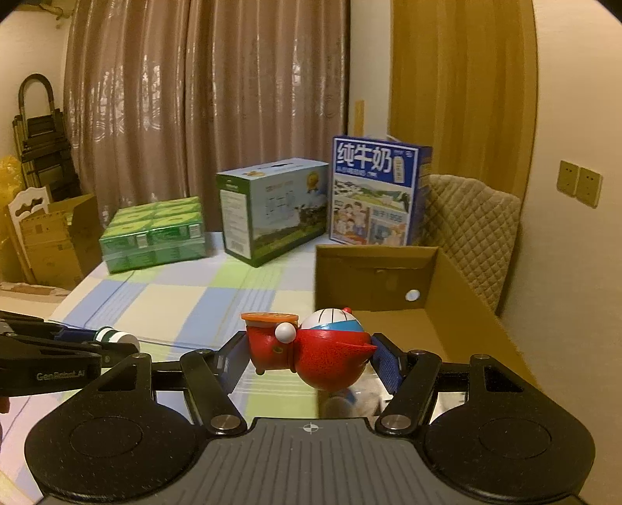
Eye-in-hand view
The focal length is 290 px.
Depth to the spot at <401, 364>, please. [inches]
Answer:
Approximately 3.8in
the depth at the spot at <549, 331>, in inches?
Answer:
Approximately 24.8in
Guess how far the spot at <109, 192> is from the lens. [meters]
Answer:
Approximately 1.510m
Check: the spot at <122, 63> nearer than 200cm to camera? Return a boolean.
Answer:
True
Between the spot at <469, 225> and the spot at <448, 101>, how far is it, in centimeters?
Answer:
Approximately 35.4cm
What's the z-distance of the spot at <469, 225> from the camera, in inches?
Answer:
Approximately 28.8in
